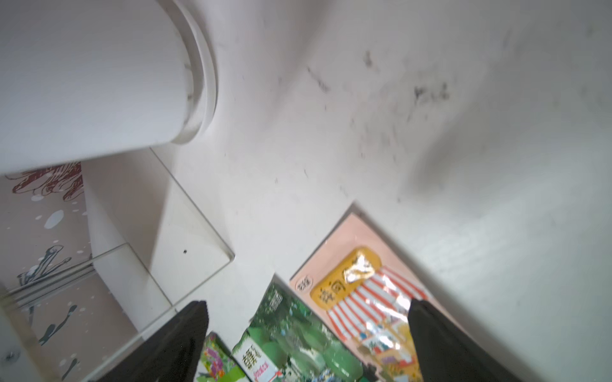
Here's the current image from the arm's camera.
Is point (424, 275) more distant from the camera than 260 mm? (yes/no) No.
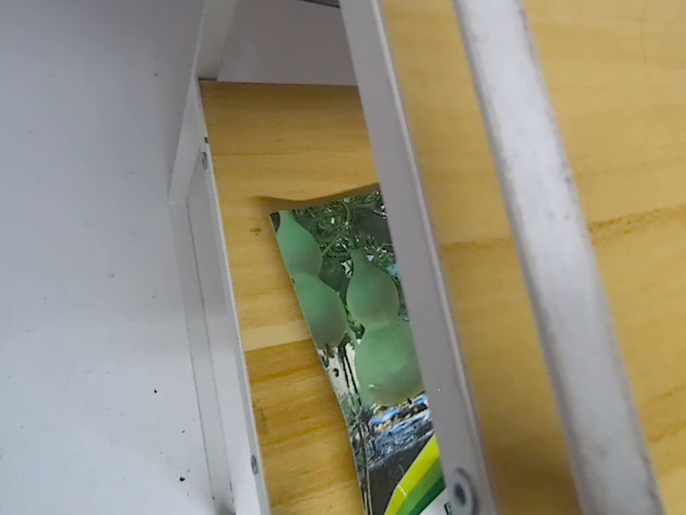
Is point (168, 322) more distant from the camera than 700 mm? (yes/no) No.
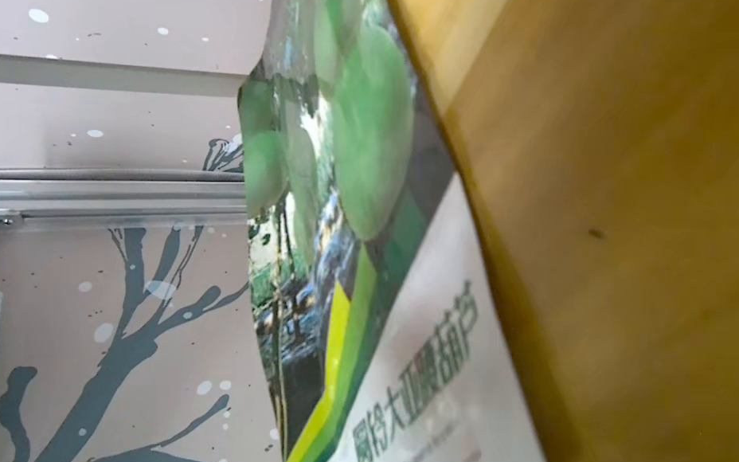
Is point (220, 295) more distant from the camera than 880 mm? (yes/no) No.
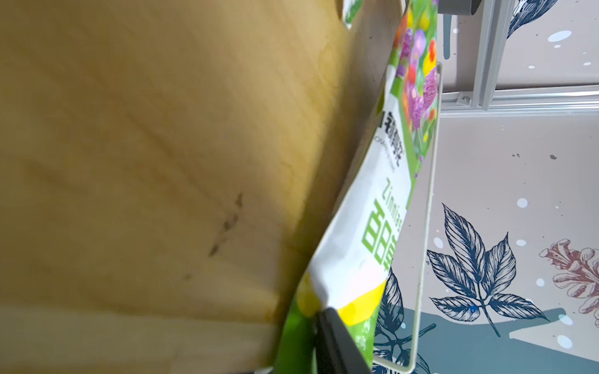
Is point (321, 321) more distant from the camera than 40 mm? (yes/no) Yes.
